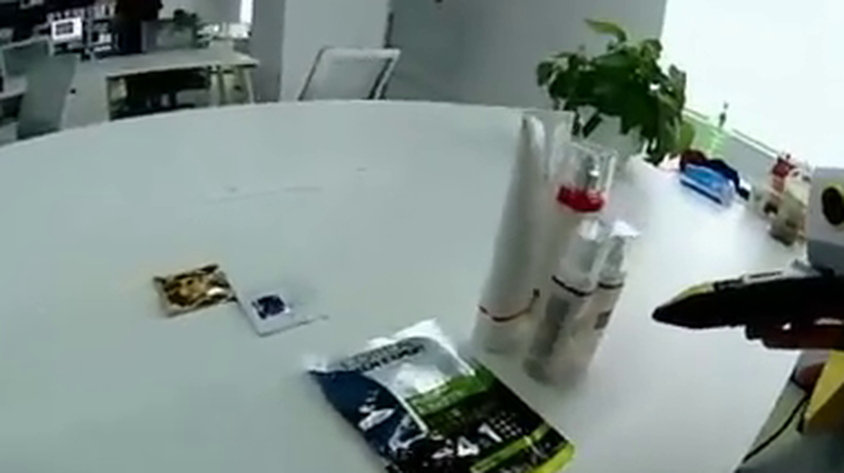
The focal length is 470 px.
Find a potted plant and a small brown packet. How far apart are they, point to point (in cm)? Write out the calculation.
Potted plant: at (620, 89), depth ≈ 80.0 cm
Small brown packet: at (196, 289), depth ≈ 39.8 cm
Offset in the image plane ≈ 82.4 cm
Depth offset = 80.0 − 39.8 = 40.2 cm
Straight-line distance = √(offset in the image plane² + depth offset²) = √(82.4² + 40.2²) = 91.7 cm
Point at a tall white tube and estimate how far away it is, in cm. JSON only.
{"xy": [518, 229], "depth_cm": 30.2}
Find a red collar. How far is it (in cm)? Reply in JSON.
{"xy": [580, 196], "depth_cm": 31.0}
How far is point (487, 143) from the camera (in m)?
0.960
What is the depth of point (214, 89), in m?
2.980
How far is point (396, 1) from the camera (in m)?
3.305
